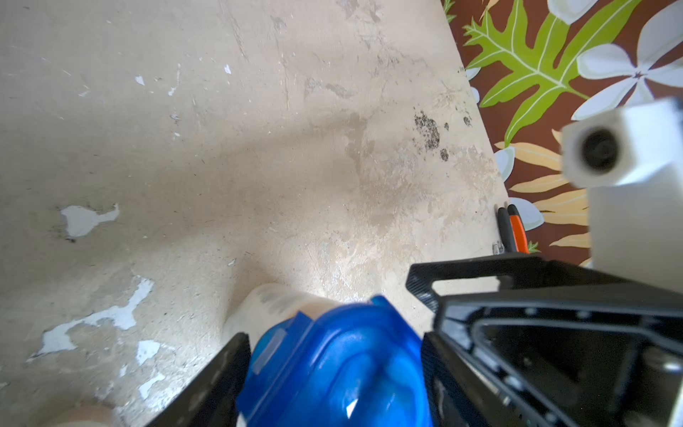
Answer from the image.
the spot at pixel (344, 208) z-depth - 10.7 inches
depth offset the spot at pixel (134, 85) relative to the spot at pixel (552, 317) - 4.3 inches
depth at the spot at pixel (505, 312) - 3.6 inches
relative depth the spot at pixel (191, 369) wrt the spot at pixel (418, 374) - 3.1 inches
